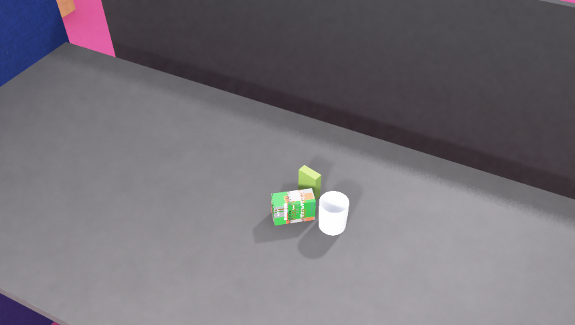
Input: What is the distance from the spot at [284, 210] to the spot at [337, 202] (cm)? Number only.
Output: 11.2
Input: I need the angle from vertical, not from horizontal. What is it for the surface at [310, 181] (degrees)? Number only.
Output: 1
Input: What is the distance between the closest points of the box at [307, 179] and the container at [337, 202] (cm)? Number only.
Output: 4.3
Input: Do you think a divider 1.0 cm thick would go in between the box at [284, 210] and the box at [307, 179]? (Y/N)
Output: Y
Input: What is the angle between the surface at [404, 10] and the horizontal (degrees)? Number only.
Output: 90
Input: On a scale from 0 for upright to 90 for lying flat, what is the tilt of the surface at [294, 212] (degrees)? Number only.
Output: 0
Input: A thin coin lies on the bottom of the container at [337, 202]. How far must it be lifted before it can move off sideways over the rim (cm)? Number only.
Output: 6.8
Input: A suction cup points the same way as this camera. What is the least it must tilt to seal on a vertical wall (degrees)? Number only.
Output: 44
